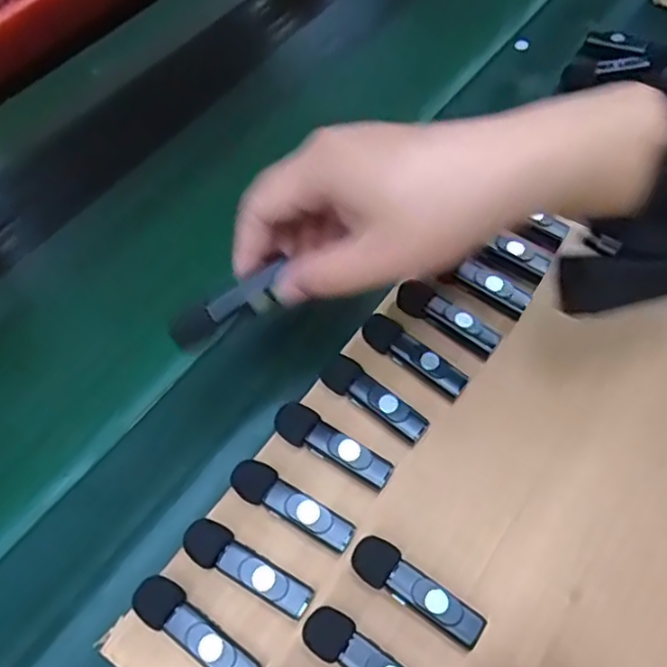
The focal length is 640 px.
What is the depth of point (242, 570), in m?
0.289
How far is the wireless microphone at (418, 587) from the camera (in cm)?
29.0
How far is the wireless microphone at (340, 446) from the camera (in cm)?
32.6
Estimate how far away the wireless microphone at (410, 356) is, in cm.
35.2
